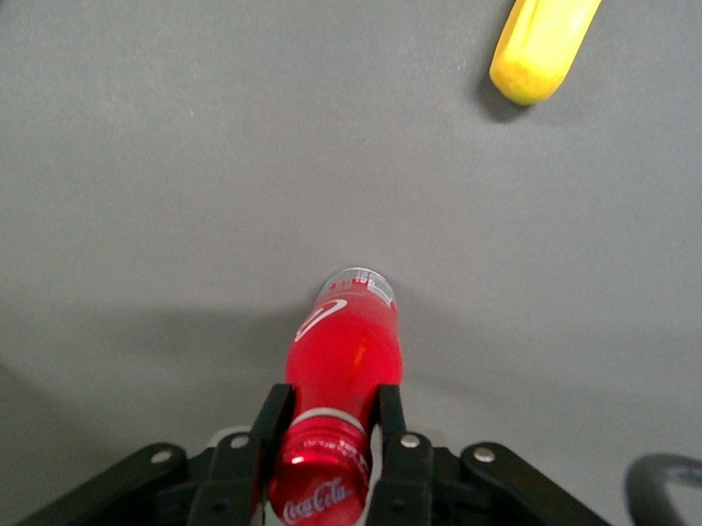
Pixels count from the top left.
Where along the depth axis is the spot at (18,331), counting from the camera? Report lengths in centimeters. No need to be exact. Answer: 30
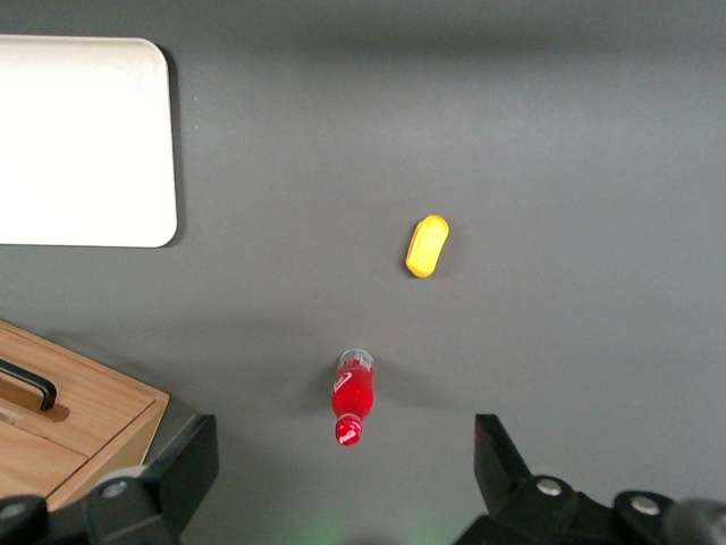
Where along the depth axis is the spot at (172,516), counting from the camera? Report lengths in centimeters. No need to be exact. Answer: 11
